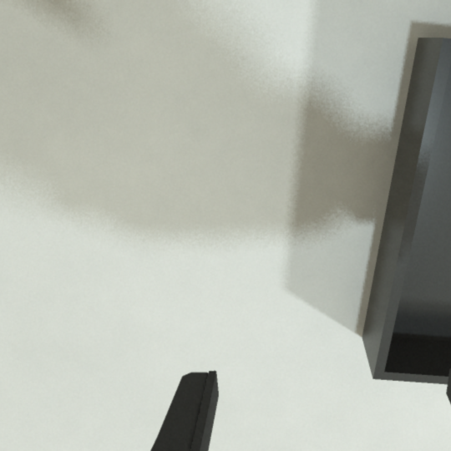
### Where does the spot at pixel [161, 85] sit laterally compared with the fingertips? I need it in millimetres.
55 millimetres to the left

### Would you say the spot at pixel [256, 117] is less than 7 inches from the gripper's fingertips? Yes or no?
yes

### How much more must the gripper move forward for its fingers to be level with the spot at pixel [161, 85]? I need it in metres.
0.082 metres

